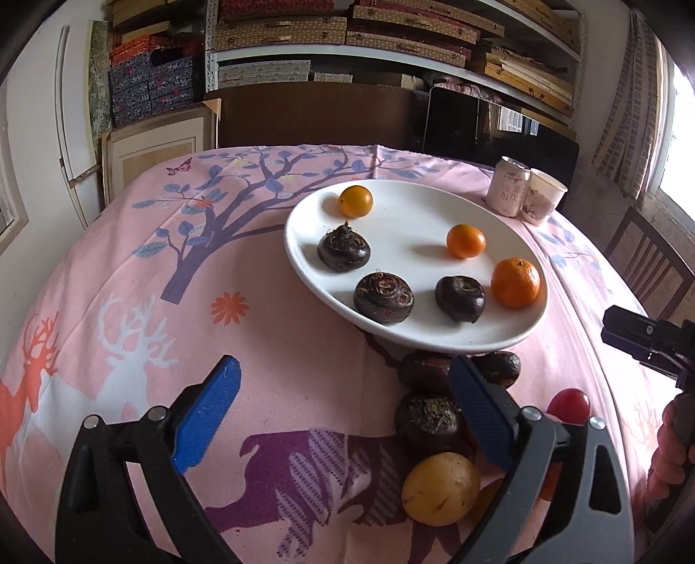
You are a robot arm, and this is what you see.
Q: Estimate the camera's range to point (236, 372).
(1) 0.171 meters (2) 0.106 meters (3) 0.274 meters (4) 0.066 meters
A: (2) 0.106 meters
Q: From where the camera is, is point (329, 444) the more distant one compared to point (342, 116)?
(1) No (2) Yes
A: (1) No
Q: Let me know the depth of point (495, 248).
(1) 0.187 meters (2) 0.129 meters (3) 0.090 meters (4) 0.270 meters
A: (4) 0.270 meters
Q: Depth estimate for point (495, 403), please.
(1) 0.132 meters (2) 0.241 meters (3) 0.072 meters (4) 0.039 meters
A: (3) 0.072 meters
Q: Now find how far point (329, 444) is from point (236, 372).
(1) 0.116 meters (2) 0.071 meters (3) 0.026 meters (4) 0.043 meters
A: (2) 0.071 meters
